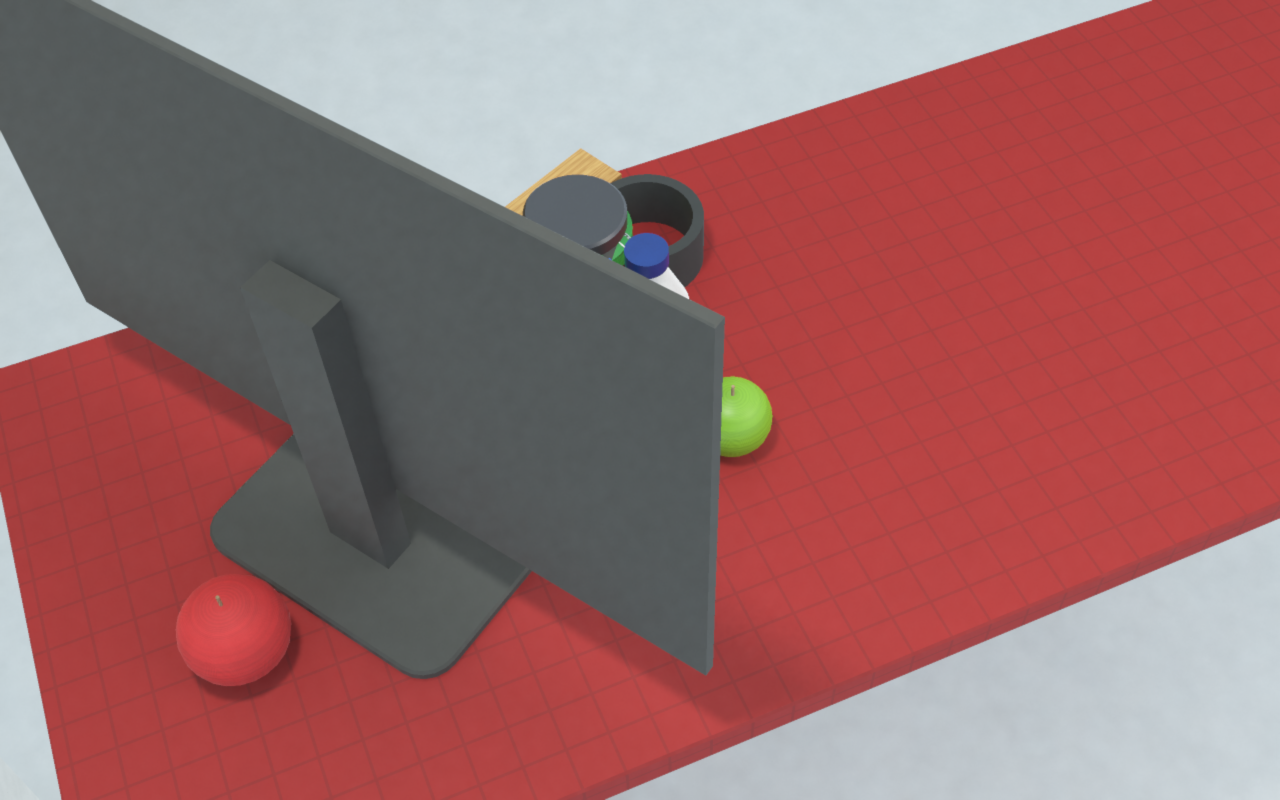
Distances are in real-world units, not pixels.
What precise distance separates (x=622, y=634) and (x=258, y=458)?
315mm

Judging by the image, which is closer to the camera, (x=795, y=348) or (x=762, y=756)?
(x=795, y=348)

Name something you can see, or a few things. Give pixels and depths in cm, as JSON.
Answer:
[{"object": "monitor", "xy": [380, 349], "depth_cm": 86.8}]

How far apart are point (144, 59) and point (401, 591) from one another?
1.365 feet

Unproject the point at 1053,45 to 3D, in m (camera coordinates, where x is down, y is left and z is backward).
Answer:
(-0.329, -0.383, -1.379)

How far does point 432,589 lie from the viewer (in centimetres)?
104.2

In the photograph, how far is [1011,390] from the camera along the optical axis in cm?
114.5

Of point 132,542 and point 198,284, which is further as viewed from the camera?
point 132,542

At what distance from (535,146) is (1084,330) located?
4.400ft

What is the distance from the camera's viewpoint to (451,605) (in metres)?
1.035

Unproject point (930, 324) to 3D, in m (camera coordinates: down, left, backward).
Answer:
(-0.060, -0.231, -1.186)

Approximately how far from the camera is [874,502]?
3.569 ft

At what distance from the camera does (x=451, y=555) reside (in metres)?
1.058

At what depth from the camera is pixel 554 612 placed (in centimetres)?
104.1

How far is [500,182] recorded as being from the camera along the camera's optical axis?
7.611ft

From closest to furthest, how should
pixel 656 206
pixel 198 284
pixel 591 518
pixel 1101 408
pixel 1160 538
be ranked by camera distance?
pixel 591 518, pixel 198 284, pixel 1160 538, pixel 1101 408, pixel 656 206

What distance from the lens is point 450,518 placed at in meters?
0.990

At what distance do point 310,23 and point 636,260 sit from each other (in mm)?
1755
